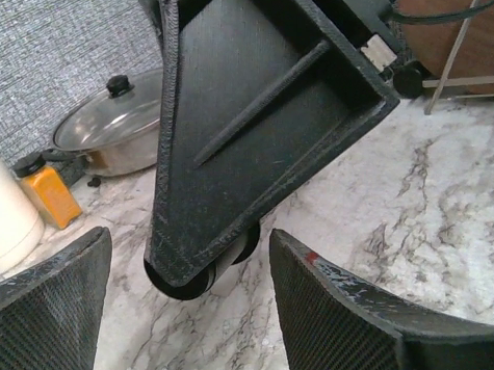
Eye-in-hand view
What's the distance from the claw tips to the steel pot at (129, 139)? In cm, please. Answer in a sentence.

Right now, the steel pot is 43.1 cm from the gripper tips.

